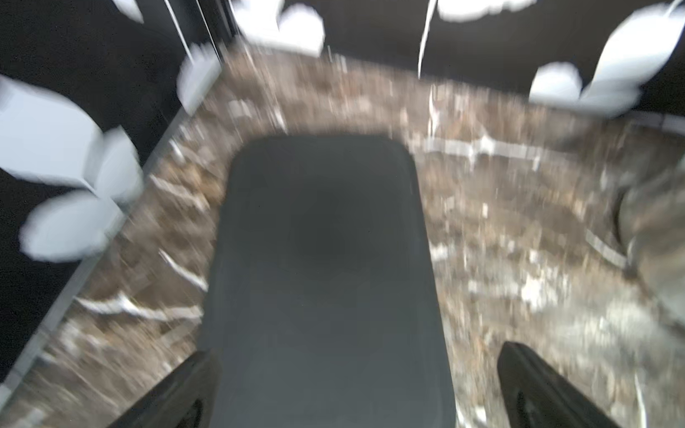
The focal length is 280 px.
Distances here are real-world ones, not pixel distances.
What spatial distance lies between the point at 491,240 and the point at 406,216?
0.09m

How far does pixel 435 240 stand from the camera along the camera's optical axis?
0.28 meters

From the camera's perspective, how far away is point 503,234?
0.925 feet

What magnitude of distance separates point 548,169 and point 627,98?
0.16 meters

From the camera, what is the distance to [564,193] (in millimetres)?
304

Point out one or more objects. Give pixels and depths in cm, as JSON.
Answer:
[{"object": "cutting board", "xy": [325, 242], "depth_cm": 27.5}]

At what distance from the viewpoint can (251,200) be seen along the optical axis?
11.55 inches

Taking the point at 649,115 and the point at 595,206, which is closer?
the point at 595,206

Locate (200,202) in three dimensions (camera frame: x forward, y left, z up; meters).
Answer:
(0.292, 0.145, 0.012)

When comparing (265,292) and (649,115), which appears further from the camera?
(649,115)

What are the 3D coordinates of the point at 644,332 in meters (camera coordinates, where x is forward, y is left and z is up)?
(0.245, -0.272, -0.100)

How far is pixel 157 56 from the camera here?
0.33 m

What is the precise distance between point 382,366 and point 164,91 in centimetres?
38.2

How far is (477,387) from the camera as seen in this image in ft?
0.74

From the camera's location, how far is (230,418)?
0.22 m

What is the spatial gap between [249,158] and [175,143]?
89 millimetres

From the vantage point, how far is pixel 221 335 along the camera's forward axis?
9.47 inches

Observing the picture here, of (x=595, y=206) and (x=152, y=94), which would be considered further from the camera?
(x=152, y=94)
